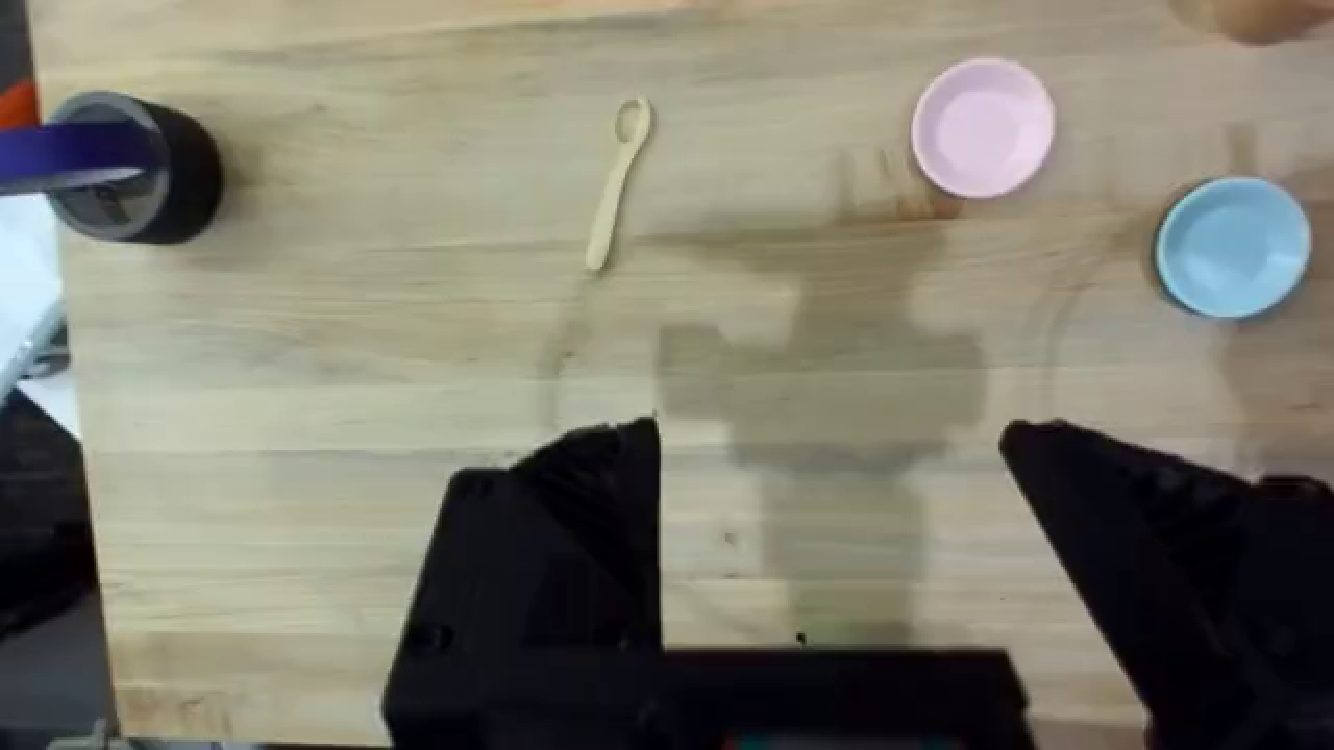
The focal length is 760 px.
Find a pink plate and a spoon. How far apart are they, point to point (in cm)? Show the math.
Pink plate: pixel (984, 117), depth ≈ 44.6 cm
Spoon: pixel (632, 138), depth ≈ 47.8 cm
Difference across the image ≈ 20.8 cm
Depth difference = 47.8 − 44.6 = 3.2 cm
Straight-line distance = √(difference across the image² + depth difference²) = √(20.8² + 3.2²) = 21.0 cm
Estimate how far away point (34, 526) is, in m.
1.529
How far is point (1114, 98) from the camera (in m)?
0.441
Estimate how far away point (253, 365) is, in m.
0.529
